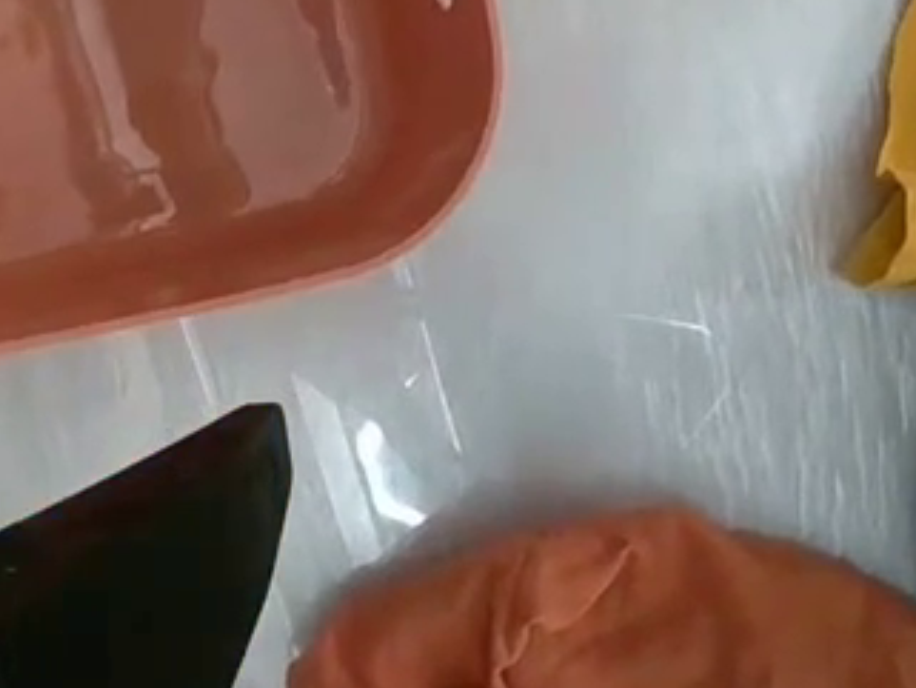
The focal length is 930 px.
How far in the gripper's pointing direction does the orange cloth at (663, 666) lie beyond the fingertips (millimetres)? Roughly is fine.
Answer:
166
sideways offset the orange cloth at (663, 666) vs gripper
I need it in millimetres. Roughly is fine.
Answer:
right 35
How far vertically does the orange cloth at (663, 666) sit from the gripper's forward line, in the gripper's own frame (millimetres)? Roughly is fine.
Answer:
down 189
